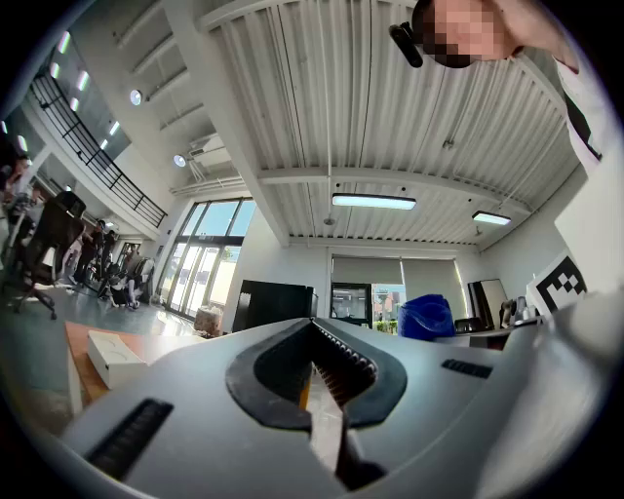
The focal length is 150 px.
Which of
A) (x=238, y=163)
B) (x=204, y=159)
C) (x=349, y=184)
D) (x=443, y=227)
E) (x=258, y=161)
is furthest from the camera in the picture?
(x=204, y=159)

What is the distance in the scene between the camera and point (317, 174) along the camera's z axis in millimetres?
1805

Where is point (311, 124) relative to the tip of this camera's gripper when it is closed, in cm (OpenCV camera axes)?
(0.0, -144.7, 127.3)

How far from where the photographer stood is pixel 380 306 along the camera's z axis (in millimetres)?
3184

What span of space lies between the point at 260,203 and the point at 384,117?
207.7 centimetres

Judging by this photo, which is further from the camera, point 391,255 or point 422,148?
point 391,255

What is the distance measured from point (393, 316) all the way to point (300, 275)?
243.9 centimetres

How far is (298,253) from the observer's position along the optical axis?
3.63 meters

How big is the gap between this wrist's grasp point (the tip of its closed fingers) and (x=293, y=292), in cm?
62.6

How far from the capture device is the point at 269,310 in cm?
67.5

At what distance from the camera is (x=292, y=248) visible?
3.70 m

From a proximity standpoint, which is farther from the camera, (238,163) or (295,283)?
(295,283)

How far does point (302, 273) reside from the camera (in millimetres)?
3418

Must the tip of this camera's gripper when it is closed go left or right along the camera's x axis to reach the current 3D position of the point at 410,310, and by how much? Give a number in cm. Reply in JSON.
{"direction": "right", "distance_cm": 11.1}

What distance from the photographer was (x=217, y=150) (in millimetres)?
3950

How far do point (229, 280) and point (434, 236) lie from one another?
18.206ft

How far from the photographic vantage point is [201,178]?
16.474 feet

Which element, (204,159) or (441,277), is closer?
(441,277)

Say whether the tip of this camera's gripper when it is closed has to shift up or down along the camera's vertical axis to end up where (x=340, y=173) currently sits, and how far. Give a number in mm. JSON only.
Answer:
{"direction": "up", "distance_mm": 1007}

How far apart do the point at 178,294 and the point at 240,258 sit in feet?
8.60

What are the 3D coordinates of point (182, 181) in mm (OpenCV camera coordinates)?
(-5661, -2899, 4982)

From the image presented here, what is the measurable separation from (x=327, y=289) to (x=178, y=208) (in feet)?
22.76

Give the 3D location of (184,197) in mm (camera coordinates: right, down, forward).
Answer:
(-5752, -2277, 5330)

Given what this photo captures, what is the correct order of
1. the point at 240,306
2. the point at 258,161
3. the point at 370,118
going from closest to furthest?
the point at 240,306
the point at 370,118
the point at 258,161

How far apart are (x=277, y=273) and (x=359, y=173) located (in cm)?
271.9

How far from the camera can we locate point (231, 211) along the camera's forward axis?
5.01 metres

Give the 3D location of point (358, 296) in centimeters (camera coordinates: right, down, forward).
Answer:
(112.3, 117.8, 329.5)
